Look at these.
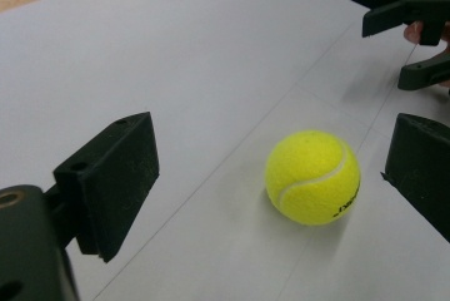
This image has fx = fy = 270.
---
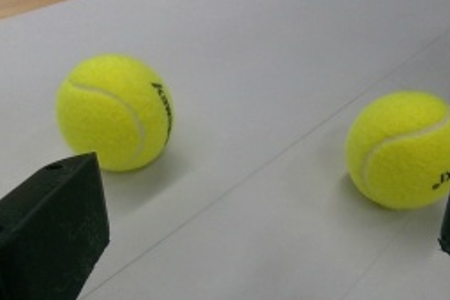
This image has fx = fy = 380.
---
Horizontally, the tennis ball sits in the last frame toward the left.
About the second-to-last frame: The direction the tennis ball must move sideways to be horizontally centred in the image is left.
